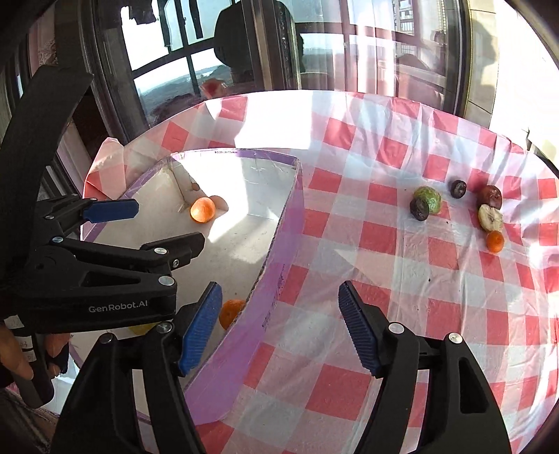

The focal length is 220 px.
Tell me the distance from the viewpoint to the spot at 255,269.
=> Seen from the camera, the spot at 255,269 lies at a depth of 11.4 inches.
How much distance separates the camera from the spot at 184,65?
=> Seen from the camera, the spot at 184,65 lies at a depth of 61.2 inches.
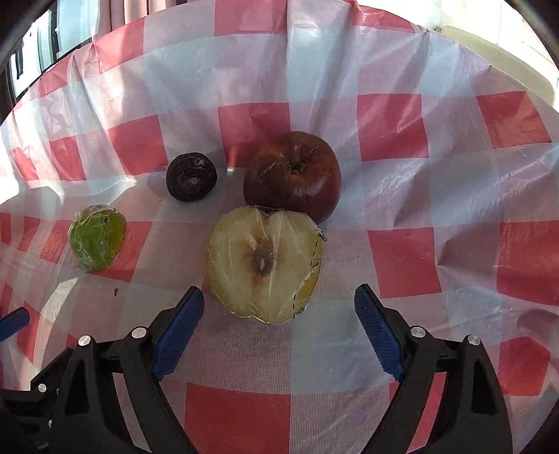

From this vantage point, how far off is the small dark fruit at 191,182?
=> The small dark fruit at 191,182 lies at roughly 6.1 inches from the camera.
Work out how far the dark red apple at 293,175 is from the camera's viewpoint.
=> The z-distance from the camera to the dark red apple at 293,175 is 4.6 inches.
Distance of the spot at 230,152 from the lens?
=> The spot at 230,152 is at a depth of 6.4 inches.
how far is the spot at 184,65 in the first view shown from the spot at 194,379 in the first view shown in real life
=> The estimated distance from the spot at 184,65 in the first view shown to the spot at 194,379 in the first view shown is 98.3 inches.
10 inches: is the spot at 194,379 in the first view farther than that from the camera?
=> no
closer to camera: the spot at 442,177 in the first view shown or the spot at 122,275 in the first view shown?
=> Measured from the camera, the closer of the spot at 442,177 in the first view shown and the spot at 122,275 in the first view shown is the spot at 122,275 in the first view shown.
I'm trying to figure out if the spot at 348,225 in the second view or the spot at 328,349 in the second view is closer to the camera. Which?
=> In the depth comparison of the spot at 348,225 in the second view and the spot at 328,349 in the second view, the closer one is the spot at 328,349 in the second view.
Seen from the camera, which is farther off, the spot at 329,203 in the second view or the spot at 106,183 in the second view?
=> Between the spot at 329,203 in the second view and the spot at 106,183 in the second view, the one lying at greater depth is the spot at 106,183 in the second view.
